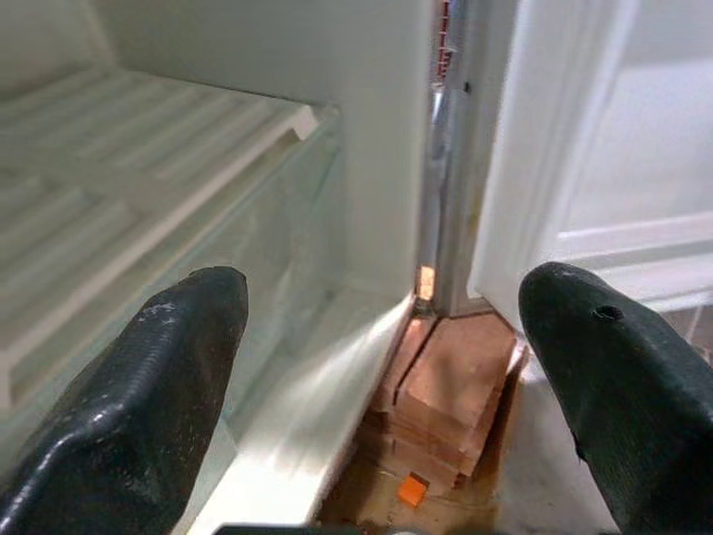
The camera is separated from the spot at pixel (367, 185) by 0.472 m.
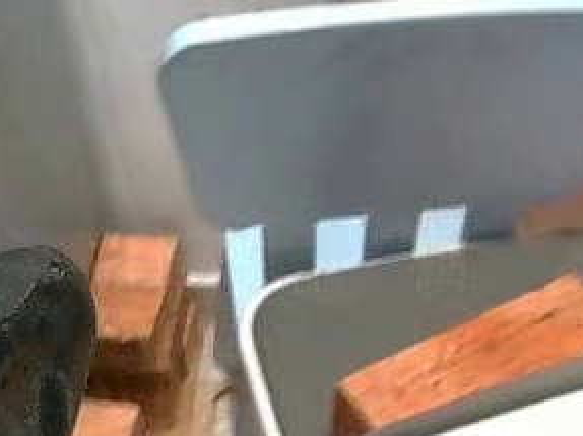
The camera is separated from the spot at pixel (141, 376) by 1.013 m.
